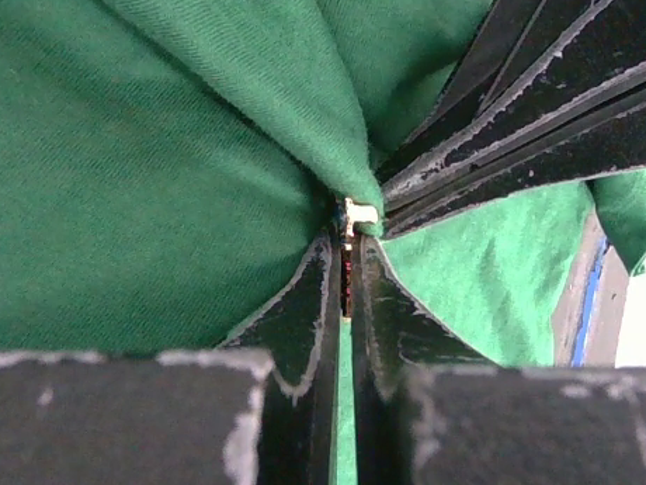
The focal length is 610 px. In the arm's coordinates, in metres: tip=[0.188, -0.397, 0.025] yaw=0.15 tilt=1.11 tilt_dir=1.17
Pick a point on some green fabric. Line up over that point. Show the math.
Green fabric: pixel (108, 31)
Spot straight below the gripper: (315, 238)
Offset right in the image ≈ -0.058 m
Offset up in the image ≈ 0.044 m
Image right, in the arm's axes = (cos(yaw), sin(yaw)) = (cos(0.15), sin(0.15)) = (0.989, 0.149)
Image up, in the arm's axes = (-sin(yaw), cos(yaw)) = (-0.149, 0.989)
Move = offset right × image right + offset up × image up = -0.058 × (0.989, 0.149) + 0.044 × (-0.149, 0.989) = (-0.064, 0.035) m
Target = tip + move = (0.188, -0.397) + (-0.064, 0.035) = (0.124, -0.362) m
Distance to move = √((-0.064)² + 0.035²) = 0.073 m
Lined up before the move (within 0.02 m)? 0.073 ≥ 0.02, so no
